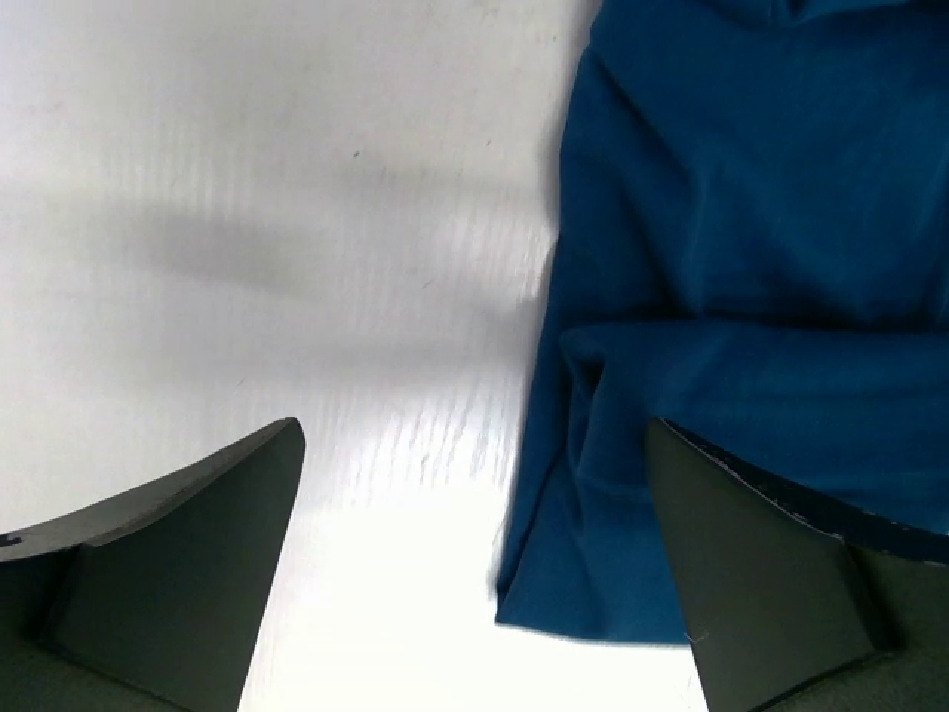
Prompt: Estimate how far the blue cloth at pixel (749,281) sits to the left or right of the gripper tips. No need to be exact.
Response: right: 8 centimetres

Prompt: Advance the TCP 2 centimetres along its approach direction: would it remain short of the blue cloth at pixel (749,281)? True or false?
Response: true

